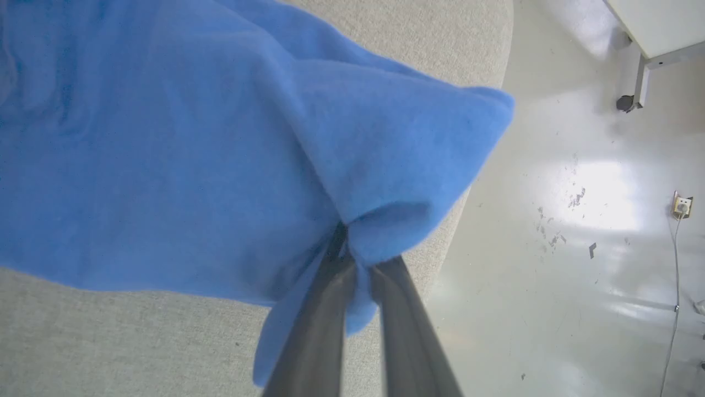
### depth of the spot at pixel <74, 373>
0.134 m

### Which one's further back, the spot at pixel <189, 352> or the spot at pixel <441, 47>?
the spot at pixel <441, 47>

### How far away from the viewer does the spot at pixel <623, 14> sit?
0.844 m

